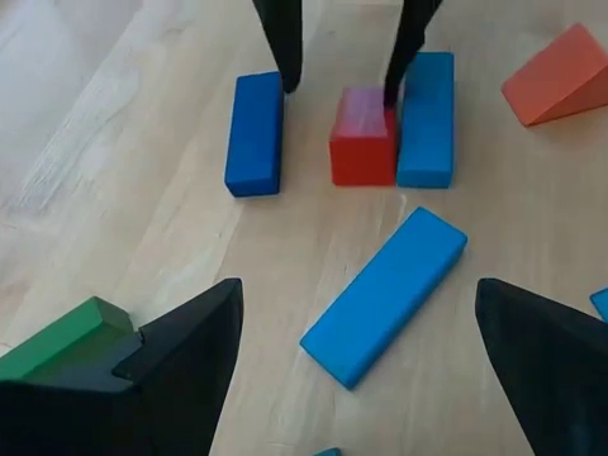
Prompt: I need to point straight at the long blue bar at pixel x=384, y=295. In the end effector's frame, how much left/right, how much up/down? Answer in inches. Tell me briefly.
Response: It's 0.6in right and 0.9in down.

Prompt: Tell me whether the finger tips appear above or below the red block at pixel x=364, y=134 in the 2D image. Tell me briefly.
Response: The finger tips appear below the red block at pixel x=364, y=134 in the 2D image.

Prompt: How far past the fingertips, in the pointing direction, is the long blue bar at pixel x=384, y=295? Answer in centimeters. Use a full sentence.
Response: Only counting the approach direction, the long blue bar at pixel x=384, y=295 is forward of the fingertip plane by 4.4cm.

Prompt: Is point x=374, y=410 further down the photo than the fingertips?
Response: Yes.

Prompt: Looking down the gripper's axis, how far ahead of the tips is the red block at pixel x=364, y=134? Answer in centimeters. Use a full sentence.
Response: Along where the gripper points, the separation between its tips and the red block at pixel x=364, y=134 is 8.9cm.

